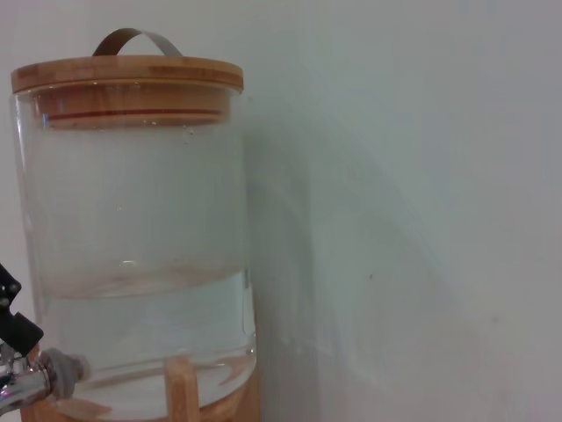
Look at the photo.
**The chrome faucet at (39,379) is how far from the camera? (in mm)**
The depth is 326 millimeters.

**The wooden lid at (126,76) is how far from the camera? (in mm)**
The depth is 297 millimeters.

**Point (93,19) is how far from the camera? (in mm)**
The depth is 556 millimeters.

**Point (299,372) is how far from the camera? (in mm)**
The depth is 477 millimeters.

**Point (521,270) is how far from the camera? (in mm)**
The depth is 360 millimeters.

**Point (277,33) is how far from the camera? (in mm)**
The depth is 437 millimeters.

